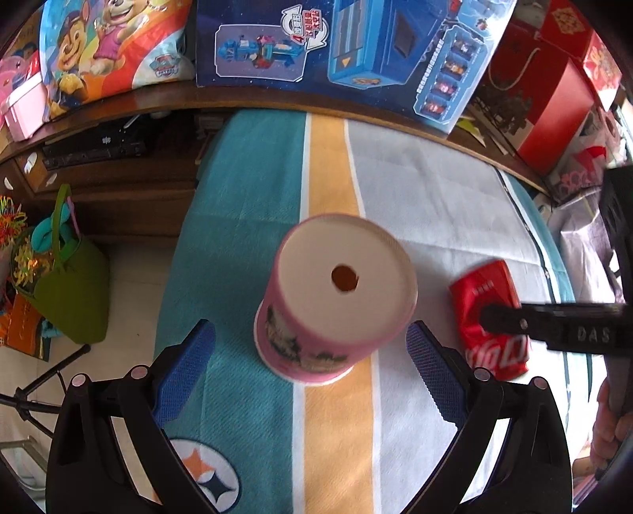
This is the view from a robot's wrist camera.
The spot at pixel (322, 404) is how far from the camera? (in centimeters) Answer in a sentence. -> The depth of the spot at pixel (322, 404) is 13.0 centimeters.
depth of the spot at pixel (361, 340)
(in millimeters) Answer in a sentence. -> In this image, the depth of the spot at pixel (361, 340) is roughly 72 millimeters.
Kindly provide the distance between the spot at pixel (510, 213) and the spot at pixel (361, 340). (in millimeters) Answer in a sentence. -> Going straight from the spot at pixel (510, 213) to the spot at pixel (361, 340) covers 383 millimeters.
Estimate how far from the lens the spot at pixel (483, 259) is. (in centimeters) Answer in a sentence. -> The spot at pixel (483, 259) has a depth from the camera of 21.8 centimeters.
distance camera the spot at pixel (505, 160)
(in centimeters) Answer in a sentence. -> Relative to the camera, the spot at pixel (505, 160) sits at a depth of 36.2 centimeters.
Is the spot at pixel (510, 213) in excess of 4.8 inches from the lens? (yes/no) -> yes
